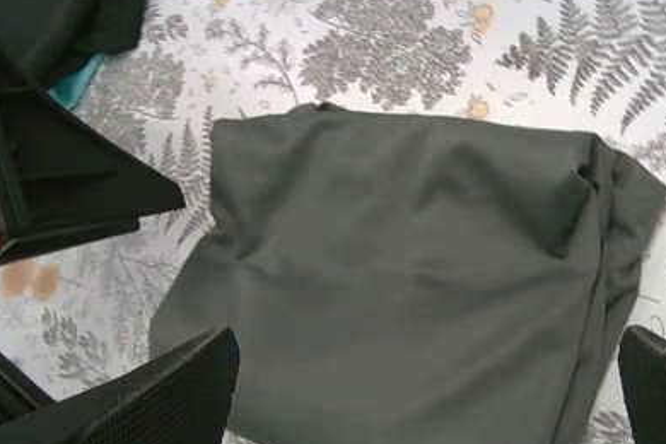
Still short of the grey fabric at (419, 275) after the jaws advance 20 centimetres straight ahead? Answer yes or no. No
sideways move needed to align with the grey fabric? Left by 0.6 centimetres
